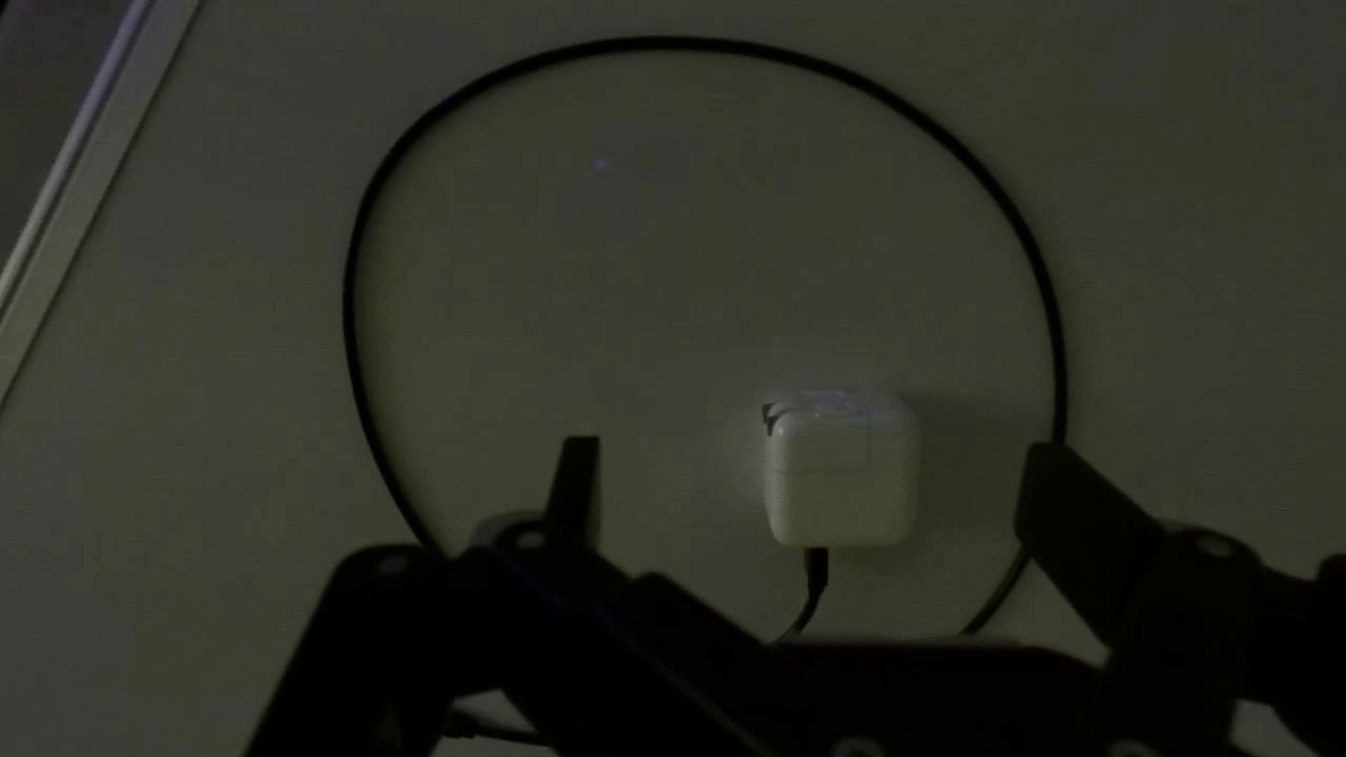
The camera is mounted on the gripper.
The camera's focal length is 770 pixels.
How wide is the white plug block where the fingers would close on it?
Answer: 1.8 inches
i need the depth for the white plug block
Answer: 9.2 inches
